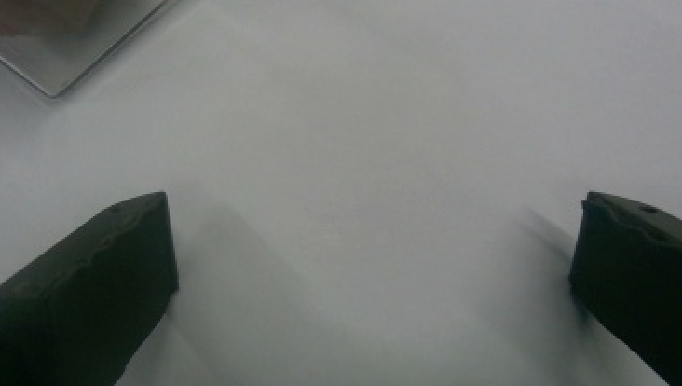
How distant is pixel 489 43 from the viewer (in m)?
0.121

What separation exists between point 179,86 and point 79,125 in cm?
2.9

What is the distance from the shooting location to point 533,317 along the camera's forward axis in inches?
3.68

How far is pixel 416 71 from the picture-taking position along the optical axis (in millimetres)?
117

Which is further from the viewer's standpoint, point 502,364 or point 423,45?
point 423,45

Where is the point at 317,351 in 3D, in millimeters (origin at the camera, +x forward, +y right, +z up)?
(90, -5, -35)

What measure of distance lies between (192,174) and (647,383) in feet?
0.381

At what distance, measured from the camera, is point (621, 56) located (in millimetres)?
120

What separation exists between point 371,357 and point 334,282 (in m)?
0.018

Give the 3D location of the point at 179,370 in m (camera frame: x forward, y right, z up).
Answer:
(0.089, -0.035, -0.039)

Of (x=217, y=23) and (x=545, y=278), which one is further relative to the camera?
(x=217, y=23)

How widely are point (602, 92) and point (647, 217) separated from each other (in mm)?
60

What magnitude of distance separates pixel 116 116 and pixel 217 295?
59 millimetres

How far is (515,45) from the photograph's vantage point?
121 millimetres

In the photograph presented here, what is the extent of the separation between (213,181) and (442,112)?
2.55 inches

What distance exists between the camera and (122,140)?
0.357ft

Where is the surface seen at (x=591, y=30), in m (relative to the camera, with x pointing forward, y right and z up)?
(0.124, 0.077, 0.050)

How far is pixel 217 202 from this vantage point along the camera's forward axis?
103mm

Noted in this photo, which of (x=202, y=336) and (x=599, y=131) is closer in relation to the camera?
(x=202, y=336)

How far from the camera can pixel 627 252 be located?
0.071 metres

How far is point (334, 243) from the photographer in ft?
0.325
